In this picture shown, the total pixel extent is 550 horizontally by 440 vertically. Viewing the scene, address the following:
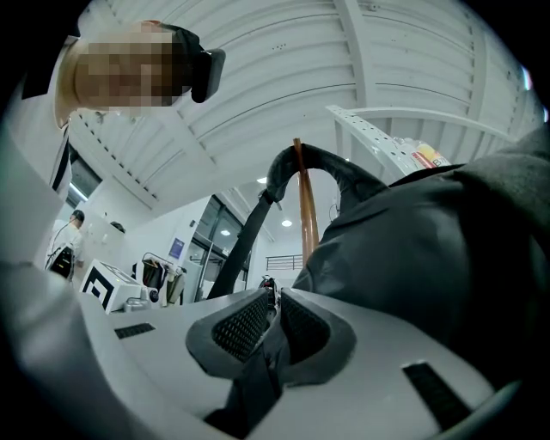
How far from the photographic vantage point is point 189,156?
4.547ft

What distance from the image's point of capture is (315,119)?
106.2 cm

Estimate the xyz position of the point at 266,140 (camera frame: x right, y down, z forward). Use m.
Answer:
(-0.092, -0.868, 1.266)

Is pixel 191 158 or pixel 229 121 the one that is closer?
pixel 229 121

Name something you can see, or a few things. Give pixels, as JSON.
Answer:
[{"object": "pole", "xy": [306, 215]}]

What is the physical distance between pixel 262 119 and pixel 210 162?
0.820 meters

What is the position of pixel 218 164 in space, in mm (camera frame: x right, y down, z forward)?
(-725, -724, 1510)

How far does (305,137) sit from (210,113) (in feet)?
3.340

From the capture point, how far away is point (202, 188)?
65.96 inches

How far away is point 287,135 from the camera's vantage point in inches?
47.79

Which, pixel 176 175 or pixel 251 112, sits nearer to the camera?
pixel 251 112

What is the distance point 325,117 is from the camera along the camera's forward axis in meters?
1.031

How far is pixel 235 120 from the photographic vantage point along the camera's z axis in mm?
1103

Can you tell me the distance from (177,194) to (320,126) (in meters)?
2.258

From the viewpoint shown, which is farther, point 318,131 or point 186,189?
point 186,189

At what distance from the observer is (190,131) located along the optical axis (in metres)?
1.133

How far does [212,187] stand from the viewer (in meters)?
1.631

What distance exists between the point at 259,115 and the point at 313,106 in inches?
20.51
